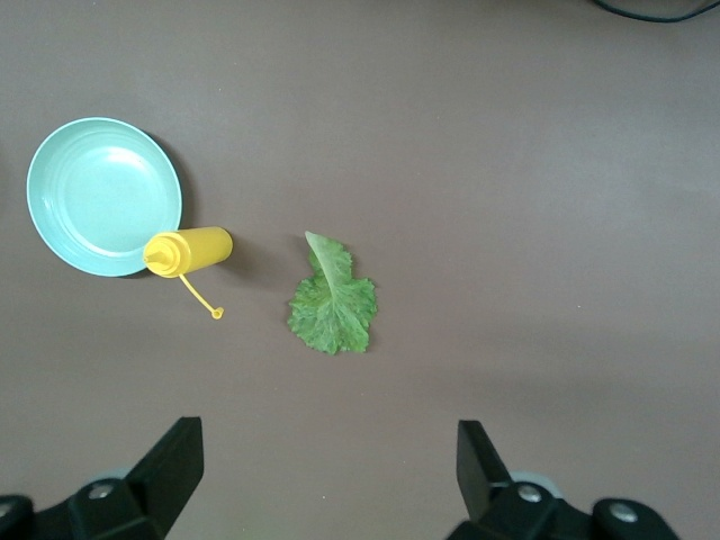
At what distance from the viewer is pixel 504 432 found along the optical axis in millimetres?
606

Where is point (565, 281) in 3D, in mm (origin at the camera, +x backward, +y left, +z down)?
(-571, -267, 13)

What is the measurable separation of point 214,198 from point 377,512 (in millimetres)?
501

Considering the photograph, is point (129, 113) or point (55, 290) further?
point (55, 290)

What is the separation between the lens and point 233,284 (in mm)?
585

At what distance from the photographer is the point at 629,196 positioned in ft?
1.812

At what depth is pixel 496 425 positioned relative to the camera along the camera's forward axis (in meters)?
0.605

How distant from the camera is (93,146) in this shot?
1.812 feet

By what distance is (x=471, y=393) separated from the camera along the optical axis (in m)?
0.598

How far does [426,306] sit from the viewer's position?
1.910 feet

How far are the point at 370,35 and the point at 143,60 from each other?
28.8 centimetres

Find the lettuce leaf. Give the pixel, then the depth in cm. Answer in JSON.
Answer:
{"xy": [332, 298], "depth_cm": 56.4}

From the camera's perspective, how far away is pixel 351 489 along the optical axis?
62.8cm

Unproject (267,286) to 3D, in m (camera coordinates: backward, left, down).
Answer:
(-0.585, 0.128, 0.019)

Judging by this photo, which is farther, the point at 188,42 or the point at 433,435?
the point at 433,435

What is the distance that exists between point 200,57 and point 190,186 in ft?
0.524

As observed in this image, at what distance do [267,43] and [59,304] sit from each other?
0.450 m
